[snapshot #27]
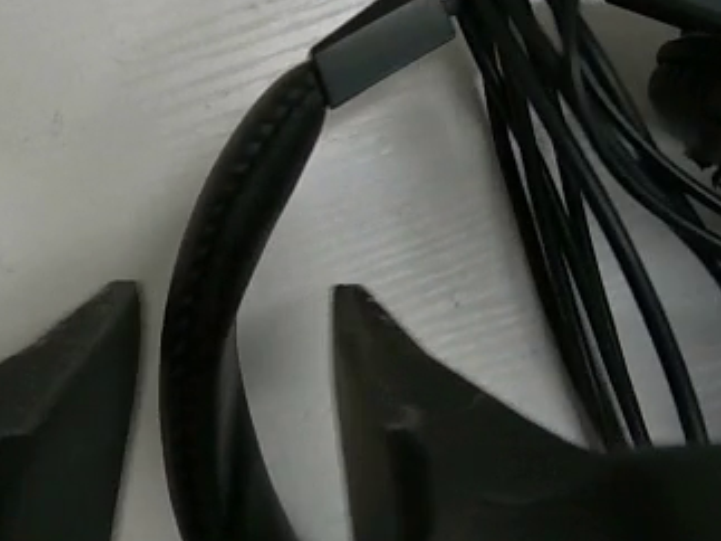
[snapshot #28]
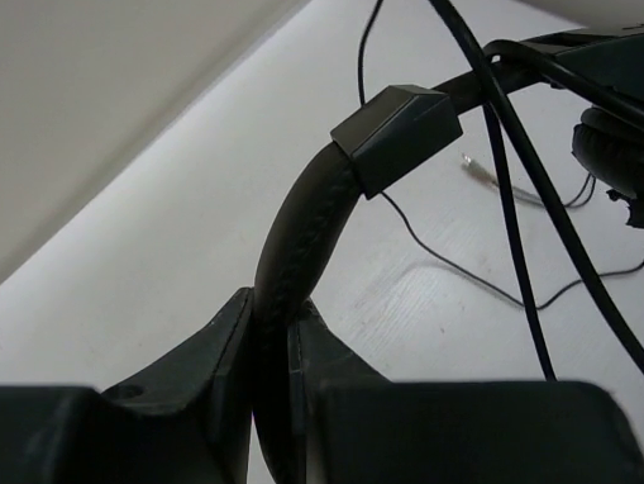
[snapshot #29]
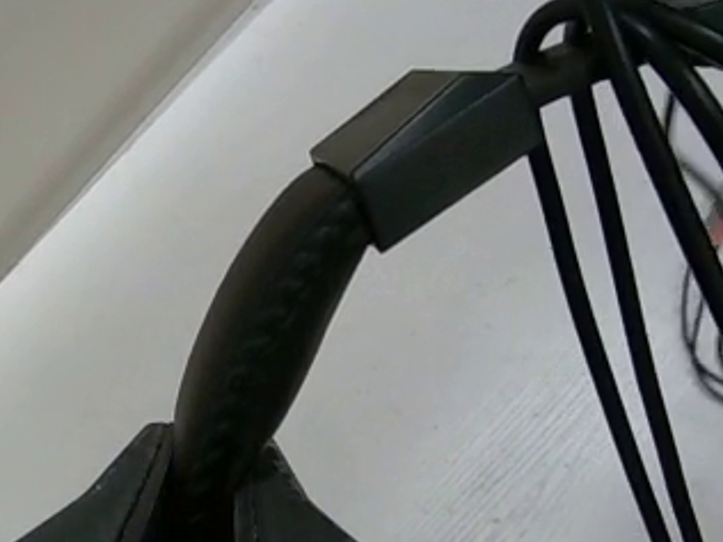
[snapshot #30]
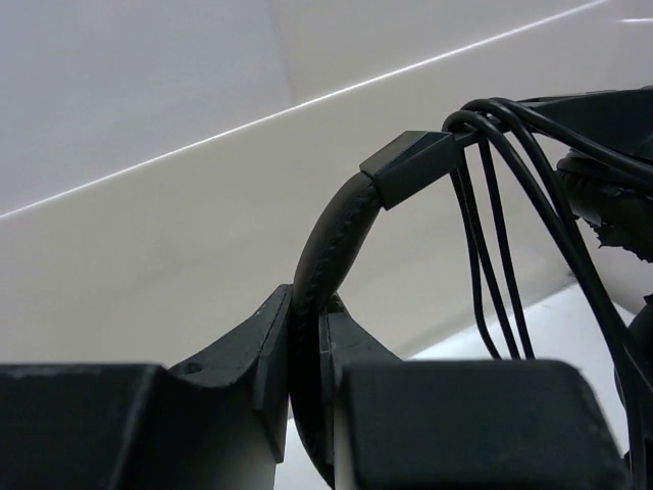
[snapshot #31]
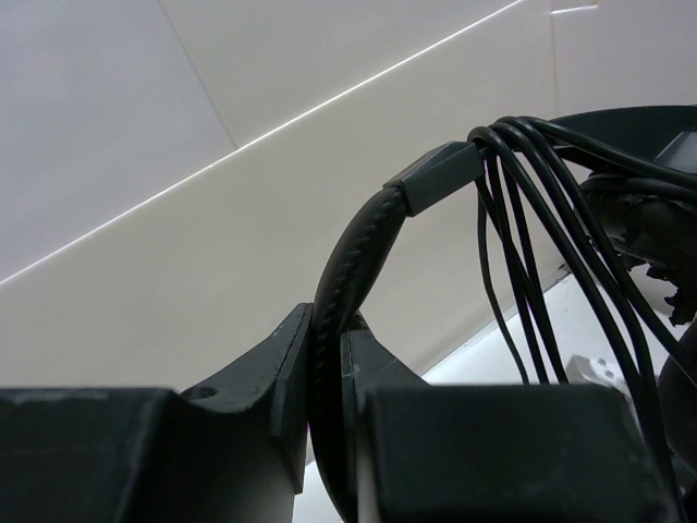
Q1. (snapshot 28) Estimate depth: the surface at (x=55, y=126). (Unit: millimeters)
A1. 576 mm

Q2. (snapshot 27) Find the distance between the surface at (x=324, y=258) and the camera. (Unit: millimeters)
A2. 192 mm

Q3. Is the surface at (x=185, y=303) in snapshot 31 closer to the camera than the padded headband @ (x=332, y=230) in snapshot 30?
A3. no

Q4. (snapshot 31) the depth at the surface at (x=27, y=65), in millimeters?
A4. 418 mm

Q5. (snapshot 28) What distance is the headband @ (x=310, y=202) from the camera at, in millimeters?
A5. 113 mm

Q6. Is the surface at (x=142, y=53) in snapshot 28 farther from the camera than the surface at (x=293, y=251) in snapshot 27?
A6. yes

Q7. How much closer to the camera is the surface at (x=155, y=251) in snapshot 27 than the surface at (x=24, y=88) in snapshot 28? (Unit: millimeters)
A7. 335 mm

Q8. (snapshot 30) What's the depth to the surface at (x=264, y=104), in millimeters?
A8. 503 mm

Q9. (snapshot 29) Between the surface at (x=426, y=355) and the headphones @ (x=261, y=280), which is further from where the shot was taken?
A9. the surface at (x=426, y=355)

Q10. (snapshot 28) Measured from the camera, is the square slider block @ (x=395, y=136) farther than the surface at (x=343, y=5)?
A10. no

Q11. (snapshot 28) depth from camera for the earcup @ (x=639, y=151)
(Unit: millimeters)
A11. 116 mm

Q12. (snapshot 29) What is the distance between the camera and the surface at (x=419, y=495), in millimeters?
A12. 513 mm

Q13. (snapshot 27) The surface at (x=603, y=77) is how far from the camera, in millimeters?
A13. 163 mm

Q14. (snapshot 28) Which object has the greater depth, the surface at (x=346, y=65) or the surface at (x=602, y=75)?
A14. the surface at (x=346, y=65)

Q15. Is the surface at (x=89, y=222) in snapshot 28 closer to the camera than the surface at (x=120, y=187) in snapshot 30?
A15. no

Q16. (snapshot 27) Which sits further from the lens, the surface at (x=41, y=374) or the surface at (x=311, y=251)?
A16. the surface at (x=311, y=251)

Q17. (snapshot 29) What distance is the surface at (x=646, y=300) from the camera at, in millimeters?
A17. 539 mm

